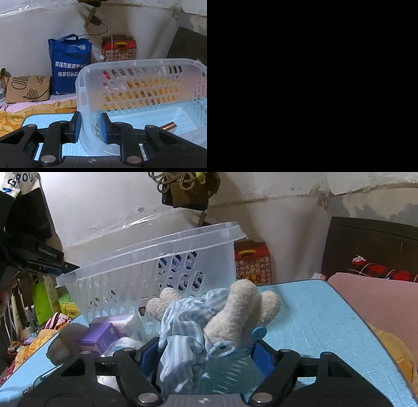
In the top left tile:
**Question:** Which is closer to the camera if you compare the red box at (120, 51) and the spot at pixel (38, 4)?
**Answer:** the spot at pixel (38, 4)

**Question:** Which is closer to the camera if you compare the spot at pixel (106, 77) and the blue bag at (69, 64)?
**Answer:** the spot at pixel (106, 77)

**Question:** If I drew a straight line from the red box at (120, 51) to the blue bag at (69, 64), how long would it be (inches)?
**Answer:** roughly 15.9 inches

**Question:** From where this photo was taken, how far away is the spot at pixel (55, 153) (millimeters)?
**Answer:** roughly 62 millimeters

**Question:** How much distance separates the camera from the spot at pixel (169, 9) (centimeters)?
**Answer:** roughly 105.9 centimeters

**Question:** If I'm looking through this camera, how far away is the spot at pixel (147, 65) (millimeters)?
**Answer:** roughly 291 millimeters

